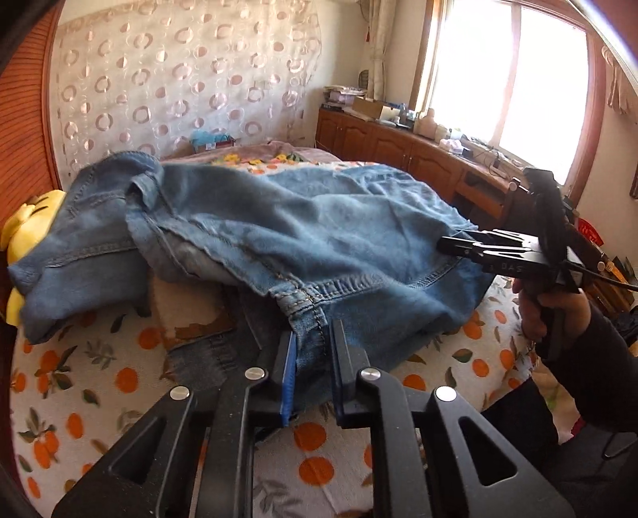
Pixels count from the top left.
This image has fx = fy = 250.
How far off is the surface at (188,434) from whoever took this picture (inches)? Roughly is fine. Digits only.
2
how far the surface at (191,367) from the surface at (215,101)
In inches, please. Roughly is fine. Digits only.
80
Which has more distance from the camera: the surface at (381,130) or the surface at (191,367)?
surface at (381,130)
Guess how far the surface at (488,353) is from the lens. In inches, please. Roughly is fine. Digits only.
7
